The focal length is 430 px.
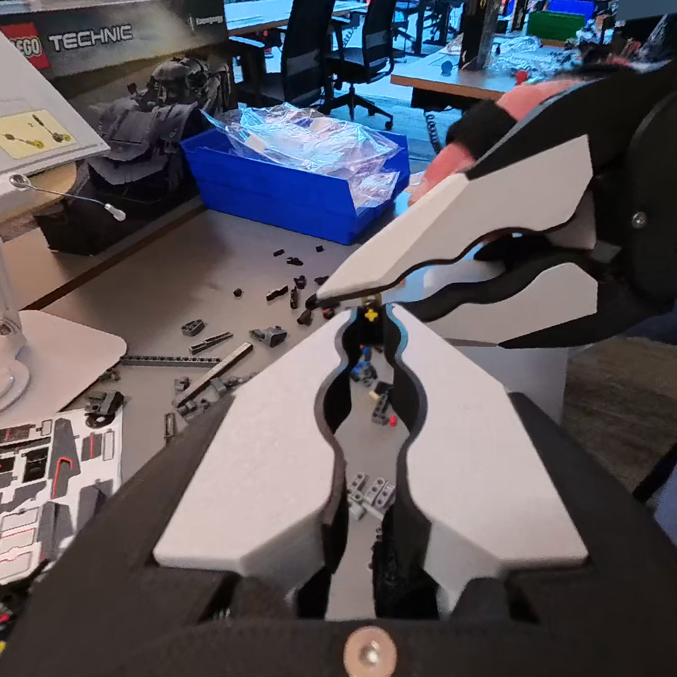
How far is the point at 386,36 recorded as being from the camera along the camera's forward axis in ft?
10.553

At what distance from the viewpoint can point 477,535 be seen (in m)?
0.063

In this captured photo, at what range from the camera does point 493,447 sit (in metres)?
0.078

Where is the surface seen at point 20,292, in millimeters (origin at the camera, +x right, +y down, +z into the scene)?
(-379, -53, 564)

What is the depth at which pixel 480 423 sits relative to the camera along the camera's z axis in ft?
0.276

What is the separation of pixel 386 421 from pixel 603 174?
0.289m

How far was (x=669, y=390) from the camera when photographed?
1398 mm

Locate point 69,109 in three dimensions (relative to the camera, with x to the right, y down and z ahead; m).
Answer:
(-0.253, -0.217, 0.449)

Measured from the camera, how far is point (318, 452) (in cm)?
8.0

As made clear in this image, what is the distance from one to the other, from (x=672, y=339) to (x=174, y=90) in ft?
2.339

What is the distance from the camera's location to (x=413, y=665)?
0.046 metres

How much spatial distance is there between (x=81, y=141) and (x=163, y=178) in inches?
10.66

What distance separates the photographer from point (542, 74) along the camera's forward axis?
1.612m

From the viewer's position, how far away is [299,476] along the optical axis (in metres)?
0.076

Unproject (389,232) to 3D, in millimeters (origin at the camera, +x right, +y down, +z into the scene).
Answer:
(19, -36, 149)

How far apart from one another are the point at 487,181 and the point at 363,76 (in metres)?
3.455

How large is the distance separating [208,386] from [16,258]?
1.251ft

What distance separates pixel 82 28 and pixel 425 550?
0.680 meters
